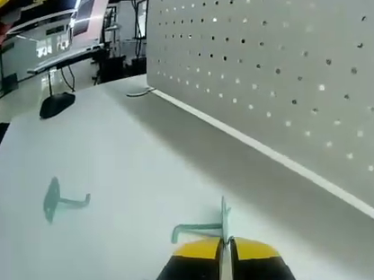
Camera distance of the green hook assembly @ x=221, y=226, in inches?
The camera is 5.4 inches from the green hook assembly @ x=221, y=226.
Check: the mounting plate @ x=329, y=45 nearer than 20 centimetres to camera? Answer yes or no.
Yes.
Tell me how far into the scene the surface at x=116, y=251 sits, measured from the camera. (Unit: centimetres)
It's 11.8 centimetres away.
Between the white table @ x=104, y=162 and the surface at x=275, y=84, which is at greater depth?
The white table @ x=104, y=162, I'd say.
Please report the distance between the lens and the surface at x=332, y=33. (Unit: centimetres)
11.0 centimetres.
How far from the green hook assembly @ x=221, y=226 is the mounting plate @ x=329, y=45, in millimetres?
Looks like 184 millimetres.
